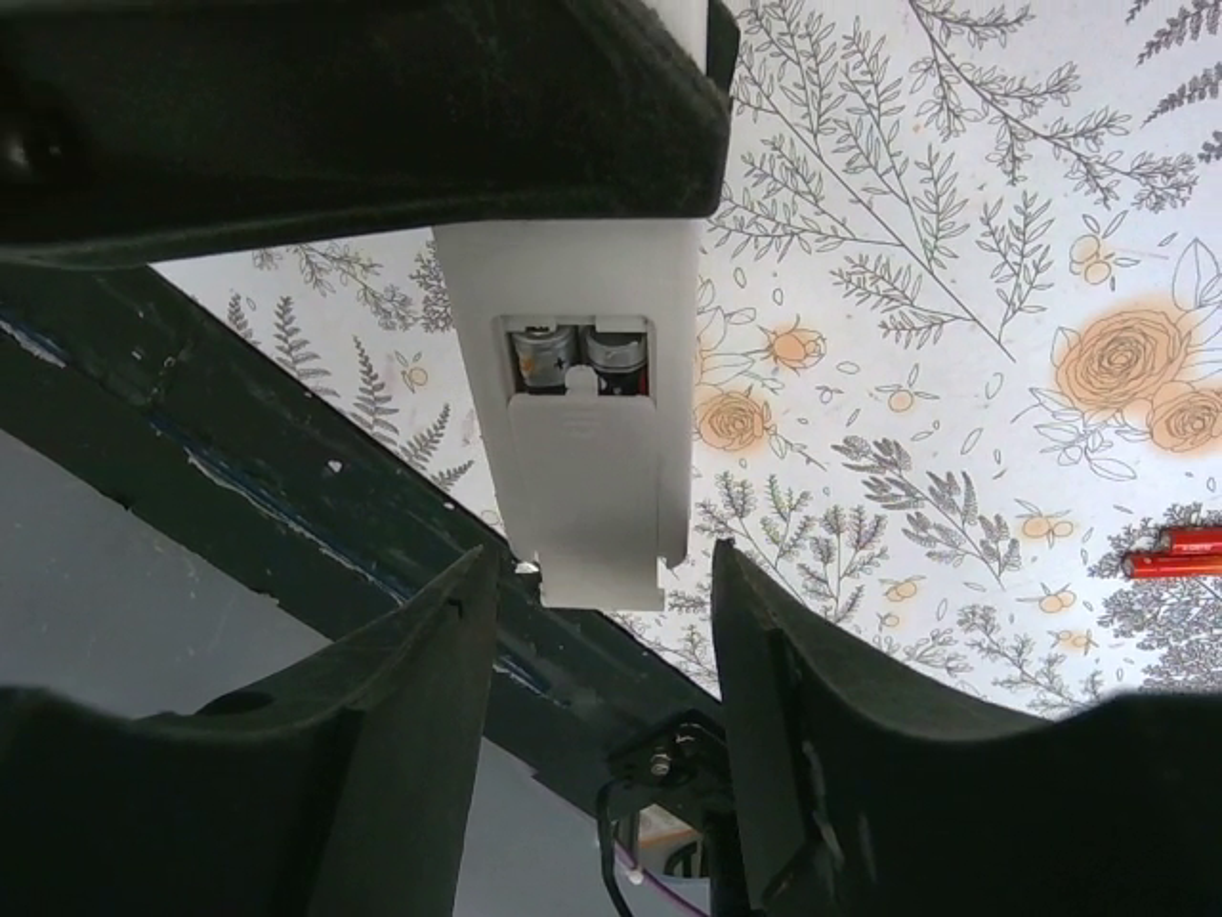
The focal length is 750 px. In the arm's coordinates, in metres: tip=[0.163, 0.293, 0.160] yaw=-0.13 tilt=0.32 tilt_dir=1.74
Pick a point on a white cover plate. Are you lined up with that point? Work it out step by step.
White cover plate: pixel (587, 488)
Where the gripper would land: (604, 563)
Offset right in the picture ~ -0.003 m
Offset up in the picture ~ 0.022 m
Picture right, in the arm's axes = (cos(yaw), sin(yaw)) = (cos(-0.13), sin(-0.13)) = (0.992, -0.130)
Picture up, in the arm's axes = (-sin(yaw), cos(yaw)) = (0.130, 0.992)
Move = offset right * picture right + offset up * picture up = -0.003 * (0.992, -0.130) + 0.022 * (0.130, 0.992) = (0.000, 0.022) m
New position = tip + move = (0.163, 0.293) + (0.000, 0.022) = (0.163, 0.315) m
Length of the move = sqrt(0.000**2 + 0.022**2) = 0.022 m
Lined up (within 0.02 m)? 0.022 >= 0.02, so no
